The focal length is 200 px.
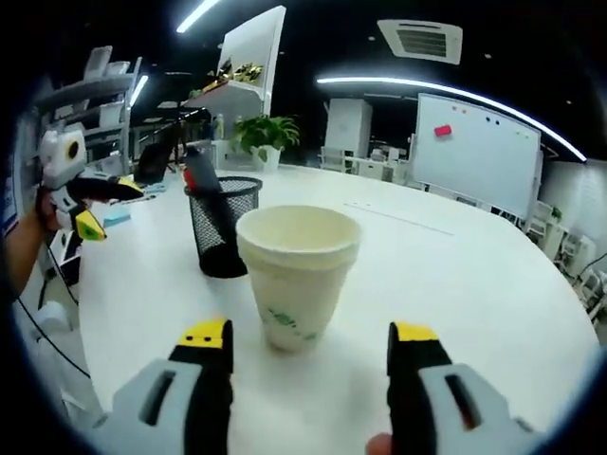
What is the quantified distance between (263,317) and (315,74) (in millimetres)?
4803

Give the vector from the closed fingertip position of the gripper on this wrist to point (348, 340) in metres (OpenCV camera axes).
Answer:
(0.019, 0.039, 0.018)

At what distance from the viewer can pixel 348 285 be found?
0.215m

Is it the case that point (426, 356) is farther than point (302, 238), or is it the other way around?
point (302, 238)

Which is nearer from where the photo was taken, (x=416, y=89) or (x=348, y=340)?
(x=348, y=340)

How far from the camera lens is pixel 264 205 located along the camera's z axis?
0.456m

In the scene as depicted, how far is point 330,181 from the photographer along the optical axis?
81.5cm

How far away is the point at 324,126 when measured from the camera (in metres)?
5.243

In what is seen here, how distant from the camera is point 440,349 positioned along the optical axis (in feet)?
0.208

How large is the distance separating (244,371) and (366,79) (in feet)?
15.171

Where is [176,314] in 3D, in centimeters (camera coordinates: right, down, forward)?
(-12.6, 8.1, 14.3)

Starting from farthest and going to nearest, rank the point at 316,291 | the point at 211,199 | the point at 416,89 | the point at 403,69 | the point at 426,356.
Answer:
the point at 416,89, the point at 403,69, the point at 211,199, the point at 316,291, the point at 426,356

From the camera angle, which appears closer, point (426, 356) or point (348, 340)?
point (426, 356)

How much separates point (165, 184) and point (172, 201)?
304 millimetres

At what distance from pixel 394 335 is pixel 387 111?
631.8cm

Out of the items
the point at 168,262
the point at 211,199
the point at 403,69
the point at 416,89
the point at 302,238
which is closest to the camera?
the point at 302,238

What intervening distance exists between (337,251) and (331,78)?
4787 mm

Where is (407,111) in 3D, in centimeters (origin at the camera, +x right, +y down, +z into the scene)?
(273.2, -334.4, 454.4)

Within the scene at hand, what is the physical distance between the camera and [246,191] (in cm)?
17.8

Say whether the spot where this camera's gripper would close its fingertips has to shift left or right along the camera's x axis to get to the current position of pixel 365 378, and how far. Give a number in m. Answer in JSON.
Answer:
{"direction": "right", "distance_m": 0.028}

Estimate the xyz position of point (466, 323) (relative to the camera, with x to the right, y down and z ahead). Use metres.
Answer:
(0.168, 0.105, 0.150)

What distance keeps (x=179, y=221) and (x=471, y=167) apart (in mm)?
1373

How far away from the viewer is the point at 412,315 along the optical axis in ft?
0.565

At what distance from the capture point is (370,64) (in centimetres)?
263.4

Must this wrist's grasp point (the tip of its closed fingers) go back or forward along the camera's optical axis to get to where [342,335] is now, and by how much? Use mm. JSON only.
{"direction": "forward", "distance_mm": 24}

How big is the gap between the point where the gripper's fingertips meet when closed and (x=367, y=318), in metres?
0.066

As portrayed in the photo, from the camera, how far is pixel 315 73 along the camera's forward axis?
3.417 metres
